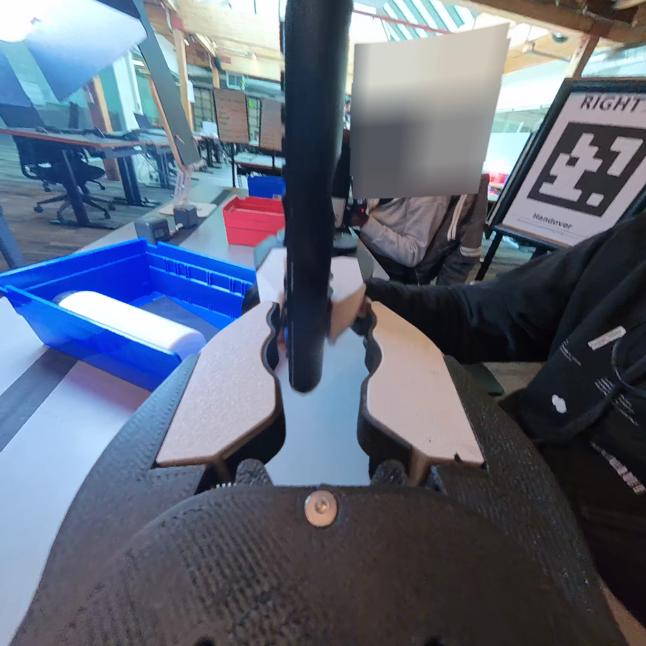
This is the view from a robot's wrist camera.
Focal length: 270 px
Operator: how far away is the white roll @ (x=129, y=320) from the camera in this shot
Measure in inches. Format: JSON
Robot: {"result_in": 13.2}
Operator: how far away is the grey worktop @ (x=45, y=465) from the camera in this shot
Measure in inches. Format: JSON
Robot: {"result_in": 10.1}
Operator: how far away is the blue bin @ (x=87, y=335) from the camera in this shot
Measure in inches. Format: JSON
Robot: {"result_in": 12.0}
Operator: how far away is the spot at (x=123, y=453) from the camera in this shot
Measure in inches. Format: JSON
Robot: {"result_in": 2.4}
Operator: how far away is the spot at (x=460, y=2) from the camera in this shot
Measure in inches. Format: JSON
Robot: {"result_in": 147.5}
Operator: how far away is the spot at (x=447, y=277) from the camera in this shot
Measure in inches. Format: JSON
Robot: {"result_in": 44.0}
